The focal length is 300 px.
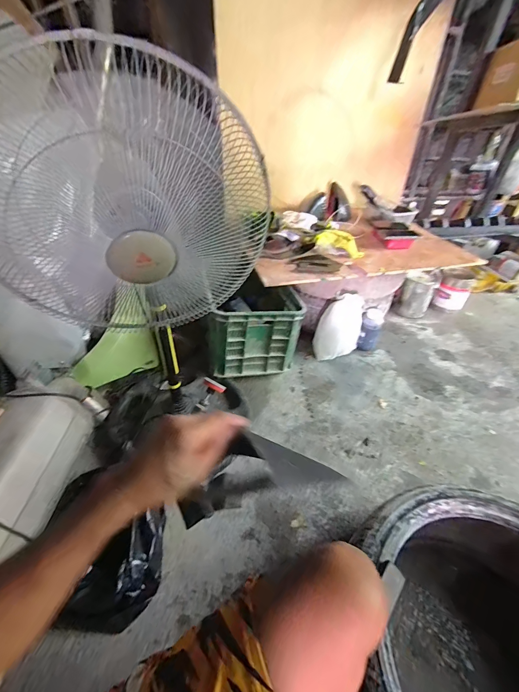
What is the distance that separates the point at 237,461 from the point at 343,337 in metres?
0.730

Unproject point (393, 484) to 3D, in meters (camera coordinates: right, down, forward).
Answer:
(0.418, 0.431, 0.949)

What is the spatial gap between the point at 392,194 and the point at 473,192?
0.633 m

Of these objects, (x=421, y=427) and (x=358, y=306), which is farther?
(x=358, y=306)

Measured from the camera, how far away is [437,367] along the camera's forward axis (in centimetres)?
140.5

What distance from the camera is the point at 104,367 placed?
3.864ft

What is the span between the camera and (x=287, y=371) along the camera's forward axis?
1299 millimetres

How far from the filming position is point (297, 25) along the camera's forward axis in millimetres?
1353

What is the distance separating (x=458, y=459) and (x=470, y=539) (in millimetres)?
258

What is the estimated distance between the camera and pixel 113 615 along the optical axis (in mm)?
687

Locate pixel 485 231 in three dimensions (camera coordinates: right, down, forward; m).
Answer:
(1.495, -0.758, 2.012)

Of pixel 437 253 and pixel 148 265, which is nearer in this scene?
pixel 148 265

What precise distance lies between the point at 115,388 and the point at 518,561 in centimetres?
136.0

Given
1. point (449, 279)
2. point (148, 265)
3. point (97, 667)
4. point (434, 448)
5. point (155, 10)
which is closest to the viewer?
point (148, 265)

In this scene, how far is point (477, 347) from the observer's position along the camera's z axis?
155.2 centimetres

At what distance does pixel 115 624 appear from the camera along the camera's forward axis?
2.231 feet

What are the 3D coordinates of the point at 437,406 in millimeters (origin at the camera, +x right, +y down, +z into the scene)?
(704, 239, 1202)

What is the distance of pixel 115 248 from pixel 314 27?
5.386ft

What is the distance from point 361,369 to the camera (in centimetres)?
136.3

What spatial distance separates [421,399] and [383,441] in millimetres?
293

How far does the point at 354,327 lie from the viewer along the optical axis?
135.9 centimetres

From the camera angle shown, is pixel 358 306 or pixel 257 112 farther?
pixel 257 112

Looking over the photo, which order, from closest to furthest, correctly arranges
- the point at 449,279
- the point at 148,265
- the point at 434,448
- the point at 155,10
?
1. the point at 148,265
2. the point at 434,448
3. the point at 155,10
4. the point at 449,279
